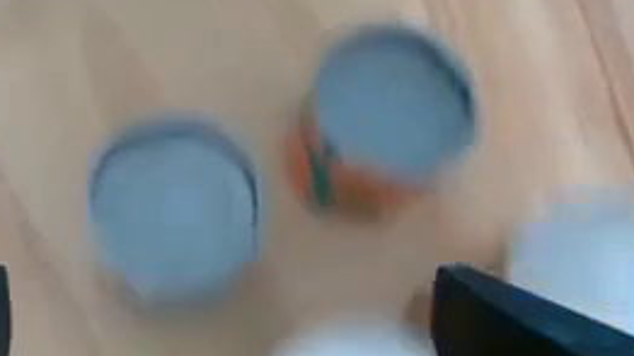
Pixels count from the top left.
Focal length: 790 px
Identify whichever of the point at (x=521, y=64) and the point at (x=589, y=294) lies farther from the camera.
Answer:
Probably the point at (x=521, y=64).
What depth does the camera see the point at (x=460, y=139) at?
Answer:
Approximately 318 mm.
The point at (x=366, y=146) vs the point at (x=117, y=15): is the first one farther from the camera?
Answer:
Nope.
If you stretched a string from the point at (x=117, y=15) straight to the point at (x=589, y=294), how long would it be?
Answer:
About 228 mm.
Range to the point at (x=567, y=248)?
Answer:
I'd estimate 266 mm.
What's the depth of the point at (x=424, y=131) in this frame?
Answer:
The camera is 319 mm from the point at (x=424, y=131).
